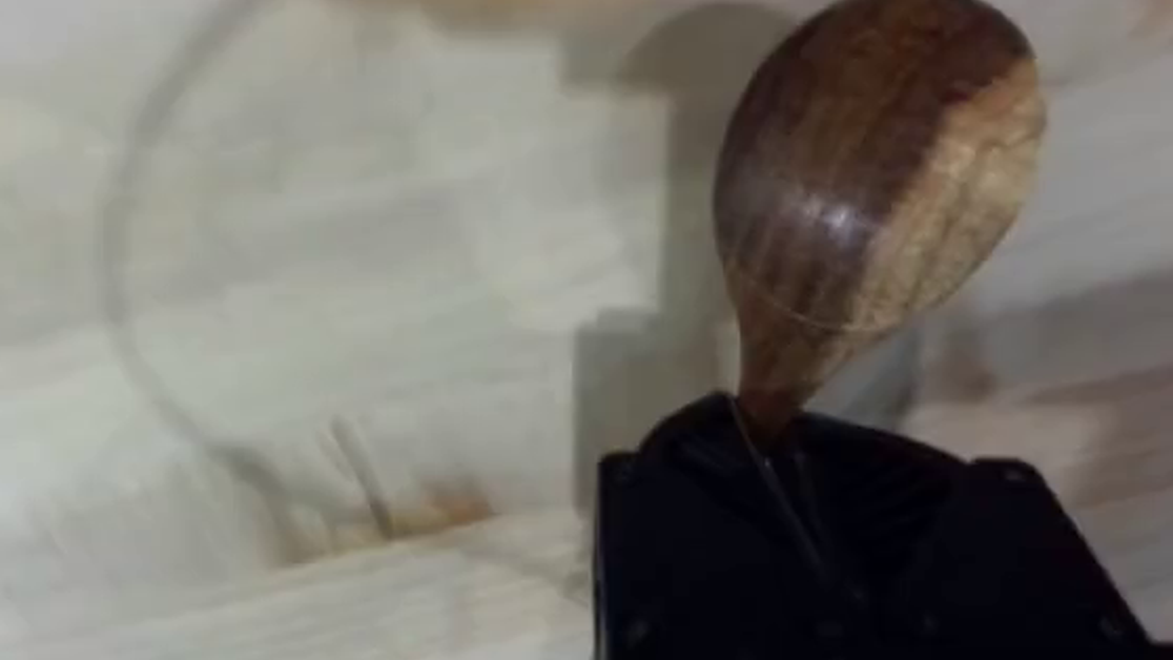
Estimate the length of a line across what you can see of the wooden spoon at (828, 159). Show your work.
True span ≈ 6.5 cm
Edge pixels: (757, 70), (942, 301)
Span in the image = √((942 − 757)² + (301 − 70)²) = 296 px
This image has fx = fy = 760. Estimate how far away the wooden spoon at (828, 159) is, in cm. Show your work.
Depth = focal length × true span ÷ span in the image = 760 × 6.5 ÷ 296 = 16.7 cm
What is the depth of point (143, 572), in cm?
25.5
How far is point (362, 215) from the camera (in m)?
0.223
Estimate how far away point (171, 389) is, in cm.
23.7
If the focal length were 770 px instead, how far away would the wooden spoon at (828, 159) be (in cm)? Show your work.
Depth = focal length × true span ÷ span in the image = 770 × 6.5 ÷ 296 = 16.9 cm
